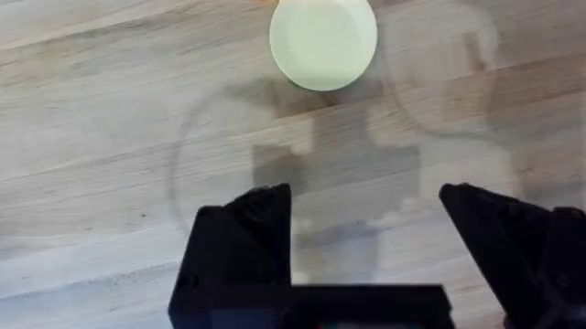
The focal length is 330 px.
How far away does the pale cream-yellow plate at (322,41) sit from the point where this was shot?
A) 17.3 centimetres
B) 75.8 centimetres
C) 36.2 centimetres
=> C)
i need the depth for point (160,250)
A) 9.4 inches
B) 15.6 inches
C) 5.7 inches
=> B)
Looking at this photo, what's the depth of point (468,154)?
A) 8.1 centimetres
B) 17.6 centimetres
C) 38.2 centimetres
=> C)
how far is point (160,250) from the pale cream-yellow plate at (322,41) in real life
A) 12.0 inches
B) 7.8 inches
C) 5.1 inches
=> A)
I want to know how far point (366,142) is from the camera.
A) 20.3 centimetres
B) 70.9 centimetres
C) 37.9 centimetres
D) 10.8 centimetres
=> C)
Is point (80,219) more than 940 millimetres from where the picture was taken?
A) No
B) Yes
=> A)
